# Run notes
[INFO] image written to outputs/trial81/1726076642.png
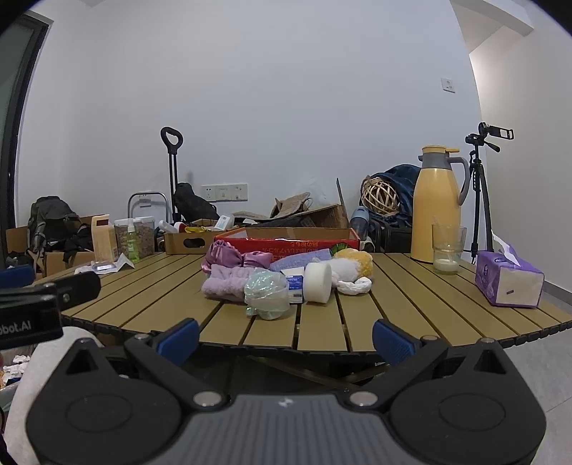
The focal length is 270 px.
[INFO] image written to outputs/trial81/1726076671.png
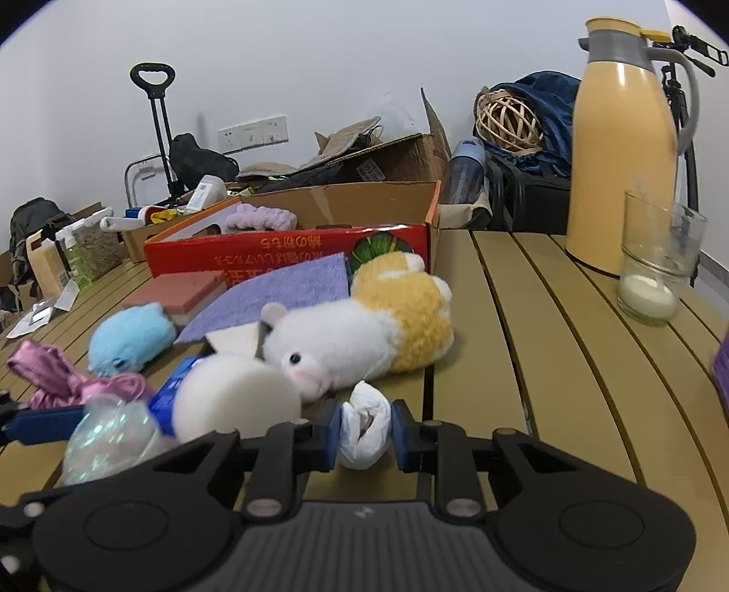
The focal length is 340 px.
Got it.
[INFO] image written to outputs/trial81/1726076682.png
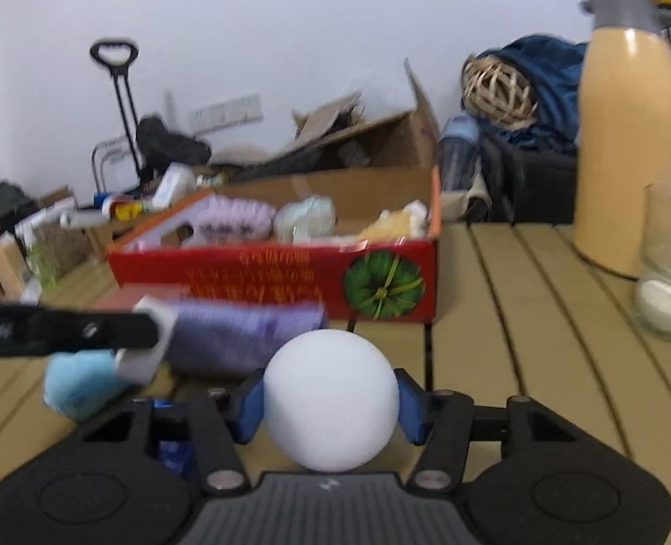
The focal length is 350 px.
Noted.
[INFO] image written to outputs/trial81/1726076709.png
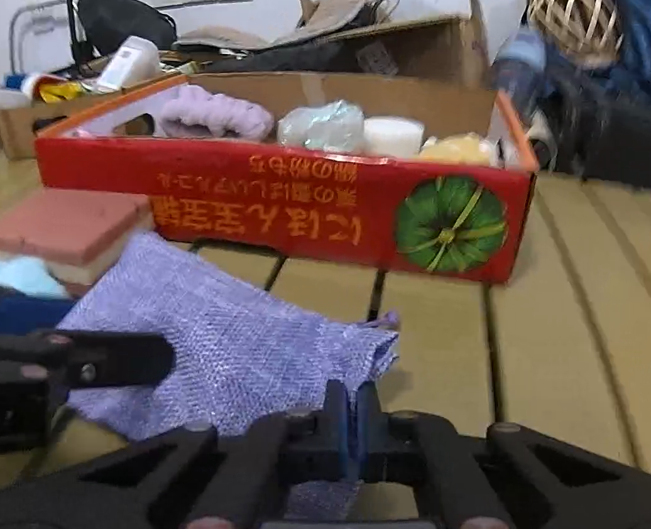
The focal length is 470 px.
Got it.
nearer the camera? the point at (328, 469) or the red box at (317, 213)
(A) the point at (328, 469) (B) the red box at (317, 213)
A
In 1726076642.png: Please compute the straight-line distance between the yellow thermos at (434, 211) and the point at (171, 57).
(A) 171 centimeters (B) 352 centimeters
A
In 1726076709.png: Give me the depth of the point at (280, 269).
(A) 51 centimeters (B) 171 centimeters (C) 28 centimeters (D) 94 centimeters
C
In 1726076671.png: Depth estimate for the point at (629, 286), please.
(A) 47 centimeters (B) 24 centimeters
B
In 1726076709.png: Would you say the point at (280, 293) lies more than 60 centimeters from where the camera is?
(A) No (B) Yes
A
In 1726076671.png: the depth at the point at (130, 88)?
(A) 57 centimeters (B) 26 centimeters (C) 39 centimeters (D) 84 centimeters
D
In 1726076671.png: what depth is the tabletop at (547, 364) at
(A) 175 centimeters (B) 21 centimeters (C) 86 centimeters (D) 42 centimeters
B
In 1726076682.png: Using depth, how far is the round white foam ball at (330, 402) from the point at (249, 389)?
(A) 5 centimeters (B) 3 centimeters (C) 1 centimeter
B
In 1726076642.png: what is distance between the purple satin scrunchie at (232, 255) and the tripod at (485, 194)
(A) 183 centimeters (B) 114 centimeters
B
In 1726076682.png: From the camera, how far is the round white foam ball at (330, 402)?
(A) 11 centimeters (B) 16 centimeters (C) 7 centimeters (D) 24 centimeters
A
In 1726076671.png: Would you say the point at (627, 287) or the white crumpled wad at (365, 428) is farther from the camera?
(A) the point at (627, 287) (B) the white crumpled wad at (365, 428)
A
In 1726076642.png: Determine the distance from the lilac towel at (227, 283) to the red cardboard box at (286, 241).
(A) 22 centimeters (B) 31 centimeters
A
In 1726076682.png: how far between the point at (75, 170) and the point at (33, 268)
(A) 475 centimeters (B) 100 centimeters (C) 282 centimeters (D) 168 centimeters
B
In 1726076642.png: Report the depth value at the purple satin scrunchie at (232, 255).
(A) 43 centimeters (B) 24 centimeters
A
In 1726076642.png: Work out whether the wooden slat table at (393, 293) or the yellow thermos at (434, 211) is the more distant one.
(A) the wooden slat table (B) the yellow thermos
B
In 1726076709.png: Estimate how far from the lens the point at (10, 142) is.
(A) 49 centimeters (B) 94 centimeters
A
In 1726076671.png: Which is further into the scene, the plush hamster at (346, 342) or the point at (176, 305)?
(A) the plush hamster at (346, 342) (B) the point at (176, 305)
B
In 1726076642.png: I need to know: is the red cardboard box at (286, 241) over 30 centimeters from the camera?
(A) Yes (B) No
A
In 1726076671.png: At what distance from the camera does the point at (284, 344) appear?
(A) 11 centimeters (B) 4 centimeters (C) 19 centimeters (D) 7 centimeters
C
